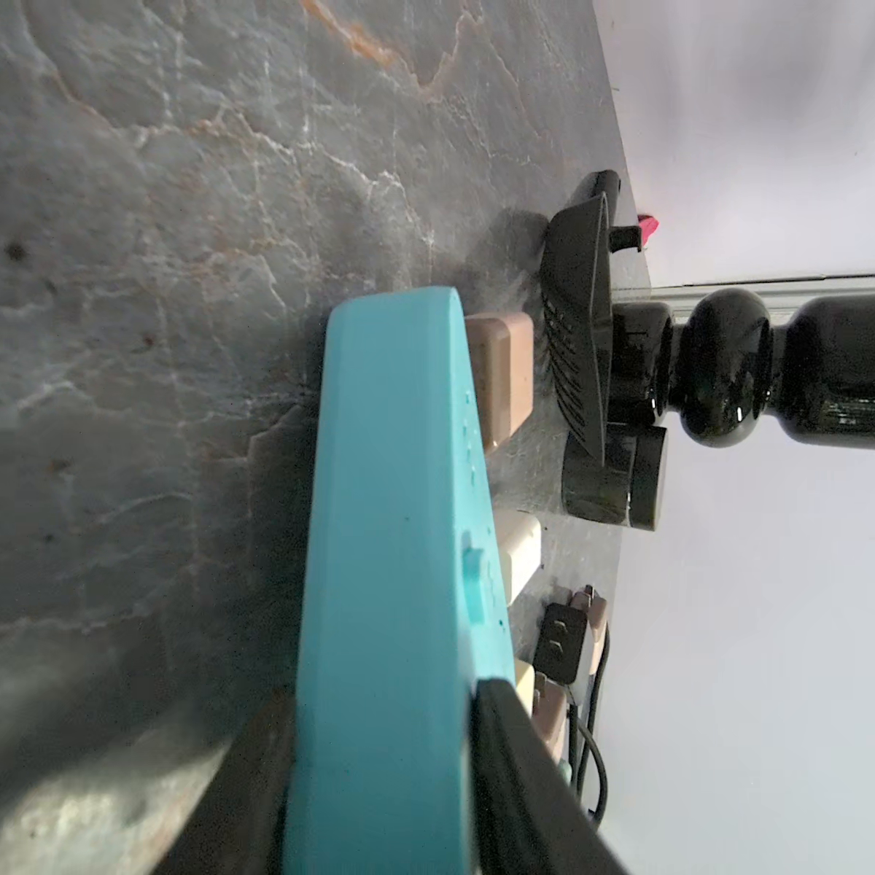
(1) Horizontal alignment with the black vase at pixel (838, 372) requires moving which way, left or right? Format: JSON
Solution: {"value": "right"}
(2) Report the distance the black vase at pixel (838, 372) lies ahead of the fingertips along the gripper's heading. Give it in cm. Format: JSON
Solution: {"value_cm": 20.3}
